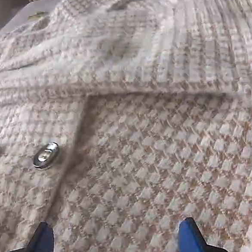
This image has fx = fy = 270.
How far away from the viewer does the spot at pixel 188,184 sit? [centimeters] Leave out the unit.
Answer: 16.8
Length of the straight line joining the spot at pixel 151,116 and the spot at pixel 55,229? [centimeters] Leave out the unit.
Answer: 11.6
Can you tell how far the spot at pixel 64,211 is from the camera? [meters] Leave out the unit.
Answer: 0.178
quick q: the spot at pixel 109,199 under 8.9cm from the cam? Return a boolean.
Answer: false
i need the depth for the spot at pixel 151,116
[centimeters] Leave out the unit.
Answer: 21.7
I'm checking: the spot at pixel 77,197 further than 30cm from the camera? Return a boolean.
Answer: false
